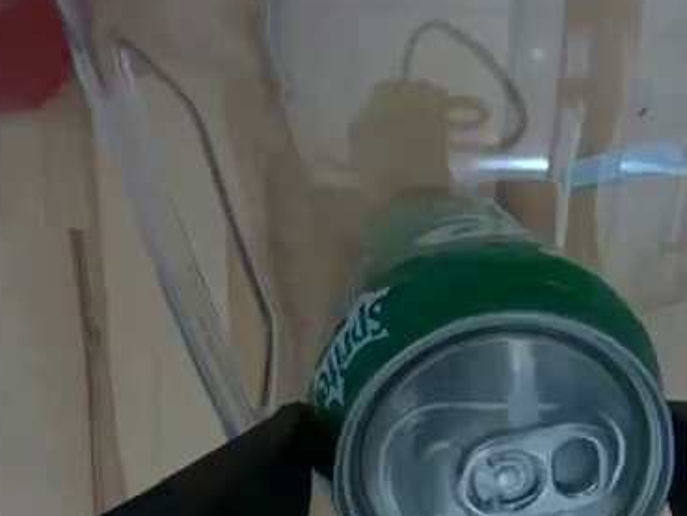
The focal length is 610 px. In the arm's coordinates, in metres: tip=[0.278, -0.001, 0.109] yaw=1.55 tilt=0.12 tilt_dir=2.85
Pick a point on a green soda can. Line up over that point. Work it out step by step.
Green soda can: at (503, 455)
Going straight down, the gripper lands at: (478, 434)
Gap right in the picture ≈ 0.003 m
Gap up in the picture ≈ 0.001 m
Picture right, in the arm's axes = (cos(yaw), sin(yaw)) = (cos(1.55), sin(1.55)) = (0.021, 1.000)
Picture up, in the arm's axes = (-sin(yaw), cos(yaw)) = (-1.000, 0.021)
Move = gap right * picture right + gap up * picture up = 0.003 * (0.021, 1.000) + 0.001 * (-1.000, 0.021) = (-0.001, 0.003) m
New position = tip + move = (0.278, -0.001) + (-0.001, 0.003) = (0.277, 0.002) m
Length of the move = sqrt((-0.001)^2 + 0.003^2) = 0.003 m
Lined up before moving (within 0.02 m)? 0.003 < 0.02, so yes
